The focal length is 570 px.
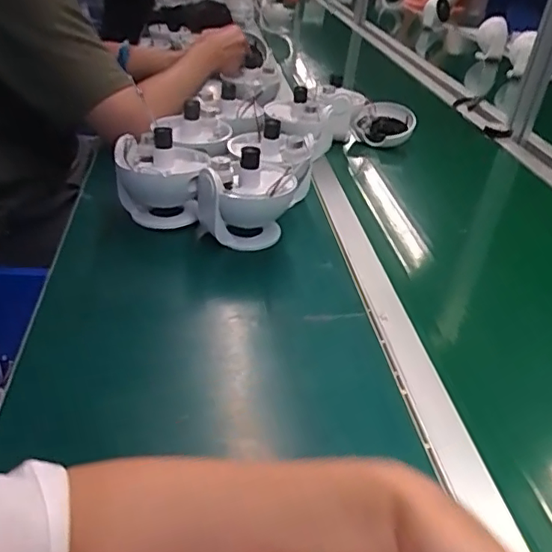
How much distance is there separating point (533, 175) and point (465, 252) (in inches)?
11.29

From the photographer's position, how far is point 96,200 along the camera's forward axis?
78.1 cm

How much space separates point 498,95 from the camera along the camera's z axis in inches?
71.04

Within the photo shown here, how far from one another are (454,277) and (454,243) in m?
0.127

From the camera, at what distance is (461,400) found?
5.555 feet

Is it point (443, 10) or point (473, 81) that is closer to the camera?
point (473, 81)

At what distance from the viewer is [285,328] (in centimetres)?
58.7

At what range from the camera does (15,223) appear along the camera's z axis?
1010mm

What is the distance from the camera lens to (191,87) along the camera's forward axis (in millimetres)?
974

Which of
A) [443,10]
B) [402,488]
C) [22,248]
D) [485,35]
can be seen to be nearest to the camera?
[402,488]

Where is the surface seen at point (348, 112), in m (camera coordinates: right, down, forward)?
(0.131, -0.296, 1.030)

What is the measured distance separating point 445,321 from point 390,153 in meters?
0.692

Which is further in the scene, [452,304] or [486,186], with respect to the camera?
[452,304]

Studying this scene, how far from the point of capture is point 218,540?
28.4 cm

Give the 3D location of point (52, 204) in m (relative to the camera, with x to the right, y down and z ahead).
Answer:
(-0.392, -0.125, 0.998)

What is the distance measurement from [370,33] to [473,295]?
1.181m

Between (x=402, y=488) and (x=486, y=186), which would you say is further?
(x=486, y=186)

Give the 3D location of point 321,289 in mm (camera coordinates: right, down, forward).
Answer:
(55, 17, 688)

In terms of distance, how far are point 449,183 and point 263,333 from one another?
867 mm

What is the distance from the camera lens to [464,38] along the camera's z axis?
2.513 metres

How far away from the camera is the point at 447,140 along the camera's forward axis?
117.4 centimetres

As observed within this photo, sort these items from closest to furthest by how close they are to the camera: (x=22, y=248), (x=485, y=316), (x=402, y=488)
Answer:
1. (x=402, y=488)
2. (x=22, y=248)
3. (x=485, y=316)

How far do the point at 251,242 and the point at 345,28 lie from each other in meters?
1.846
